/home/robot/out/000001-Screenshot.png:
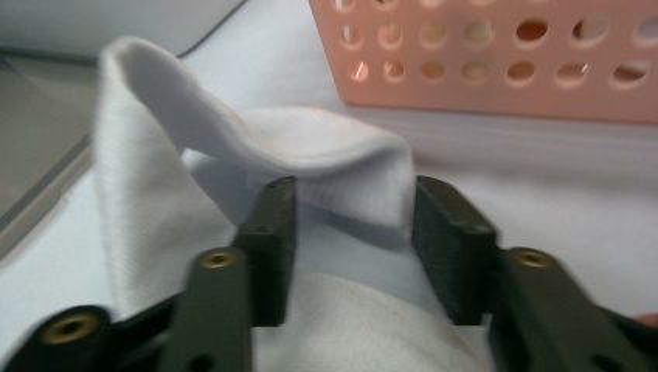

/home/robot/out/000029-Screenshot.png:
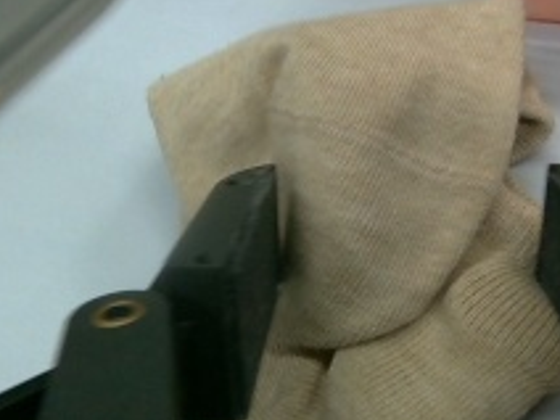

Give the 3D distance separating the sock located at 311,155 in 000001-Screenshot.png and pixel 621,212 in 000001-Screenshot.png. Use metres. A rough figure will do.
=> Approx. 0.10m.
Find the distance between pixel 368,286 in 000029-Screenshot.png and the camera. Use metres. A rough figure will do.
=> Approx. 0.10m.
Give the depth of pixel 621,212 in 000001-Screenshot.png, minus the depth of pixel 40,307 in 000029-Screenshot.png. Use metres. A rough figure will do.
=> -0.03m.
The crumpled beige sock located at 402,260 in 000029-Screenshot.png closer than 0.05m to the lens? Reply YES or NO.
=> NO.
